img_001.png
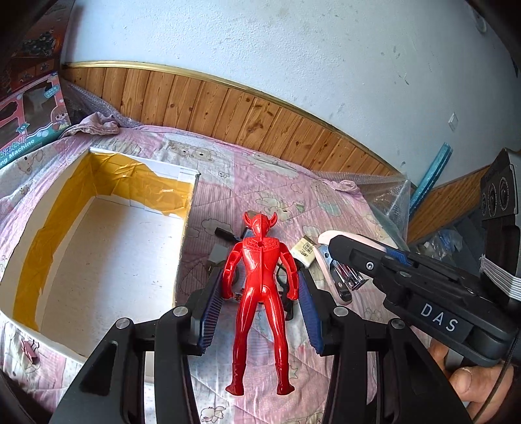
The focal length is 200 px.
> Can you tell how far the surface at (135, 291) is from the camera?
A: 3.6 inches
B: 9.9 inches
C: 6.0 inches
B
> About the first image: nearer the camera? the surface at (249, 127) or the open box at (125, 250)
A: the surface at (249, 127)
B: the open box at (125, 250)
B
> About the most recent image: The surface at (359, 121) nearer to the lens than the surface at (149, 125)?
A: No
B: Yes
A
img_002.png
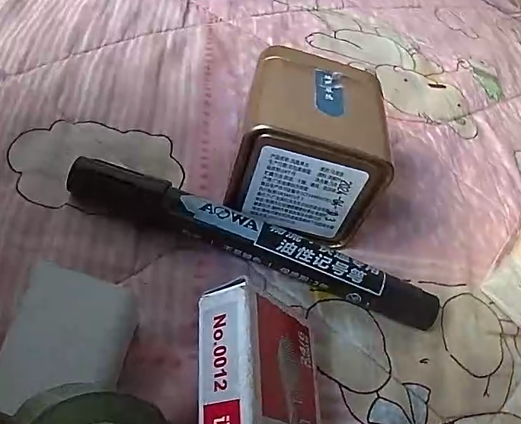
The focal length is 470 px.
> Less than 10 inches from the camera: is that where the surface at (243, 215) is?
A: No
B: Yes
B
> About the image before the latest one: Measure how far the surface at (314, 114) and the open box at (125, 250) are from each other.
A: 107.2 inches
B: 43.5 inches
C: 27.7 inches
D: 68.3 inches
C
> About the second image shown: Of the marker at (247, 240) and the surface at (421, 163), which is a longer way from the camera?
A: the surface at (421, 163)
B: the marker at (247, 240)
A
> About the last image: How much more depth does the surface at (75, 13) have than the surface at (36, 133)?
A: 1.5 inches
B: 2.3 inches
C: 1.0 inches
B
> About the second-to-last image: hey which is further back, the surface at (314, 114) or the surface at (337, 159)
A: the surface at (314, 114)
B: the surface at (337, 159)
B
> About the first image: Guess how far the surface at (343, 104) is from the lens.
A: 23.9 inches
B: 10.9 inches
A
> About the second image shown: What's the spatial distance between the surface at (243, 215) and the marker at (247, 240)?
0.4 inches
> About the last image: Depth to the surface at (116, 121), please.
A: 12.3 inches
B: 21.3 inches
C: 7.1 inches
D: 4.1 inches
C
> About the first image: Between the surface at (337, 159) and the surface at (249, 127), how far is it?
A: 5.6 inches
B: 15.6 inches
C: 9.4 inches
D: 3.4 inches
B
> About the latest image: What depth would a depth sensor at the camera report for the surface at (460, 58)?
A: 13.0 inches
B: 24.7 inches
A
